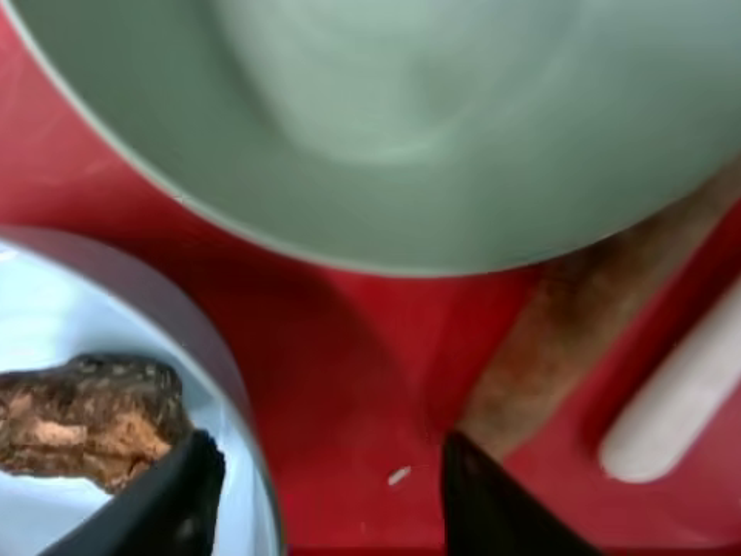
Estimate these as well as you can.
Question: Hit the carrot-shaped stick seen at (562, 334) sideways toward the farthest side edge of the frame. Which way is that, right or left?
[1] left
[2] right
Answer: [1]

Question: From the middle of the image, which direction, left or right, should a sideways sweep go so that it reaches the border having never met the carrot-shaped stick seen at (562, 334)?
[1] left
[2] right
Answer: [1]

